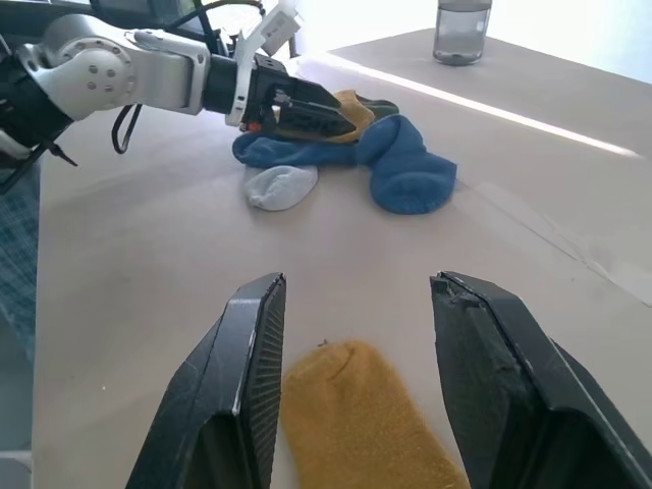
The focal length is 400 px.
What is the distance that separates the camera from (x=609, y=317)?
273 millimetres

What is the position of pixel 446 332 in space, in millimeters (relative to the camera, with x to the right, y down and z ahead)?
(27, 19, 86)

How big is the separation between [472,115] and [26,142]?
1.572 ft

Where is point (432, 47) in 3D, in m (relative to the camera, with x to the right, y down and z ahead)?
(0.205, -0.362, 0.730)

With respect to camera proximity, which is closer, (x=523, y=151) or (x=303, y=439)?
(x=303, y=439)

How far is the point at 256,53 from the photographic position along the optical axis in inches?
14.05

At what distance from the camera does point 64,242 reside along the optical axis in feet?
1.22

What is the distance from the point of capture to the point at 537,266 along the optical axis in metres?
0.31

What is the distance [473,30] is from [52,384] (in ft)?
2.24

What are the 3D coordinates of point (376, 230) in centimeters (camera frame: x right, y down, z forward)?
(4.9, -1.3, 35.5)

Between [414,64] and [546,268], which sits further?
[414,64]

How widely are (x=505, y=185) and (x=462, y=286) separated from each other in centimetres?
35.2

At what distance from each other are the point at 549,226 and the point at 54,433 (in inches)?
15.53

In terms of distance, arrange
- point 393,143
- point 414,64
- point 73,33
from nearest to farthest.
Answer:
point 73,33, point 393,143, point 414,64

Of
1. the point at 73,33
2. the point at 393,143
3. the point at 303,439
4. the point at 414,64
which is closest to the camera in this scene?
the point at 303,439

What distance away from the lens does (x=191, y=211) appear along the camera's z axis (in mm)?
394

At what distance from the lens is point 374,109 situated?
1.545 feet

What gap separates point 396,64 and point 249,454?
2.339 feet

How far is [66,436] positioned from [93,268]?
15.0 centimetres

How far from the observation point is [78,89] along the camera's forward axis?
0.999 ft

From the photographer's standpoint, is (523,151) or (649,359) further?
(523,151)

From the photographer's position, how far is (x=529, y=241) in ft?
1.09

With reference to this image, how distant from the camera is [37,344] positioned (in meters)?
0.28
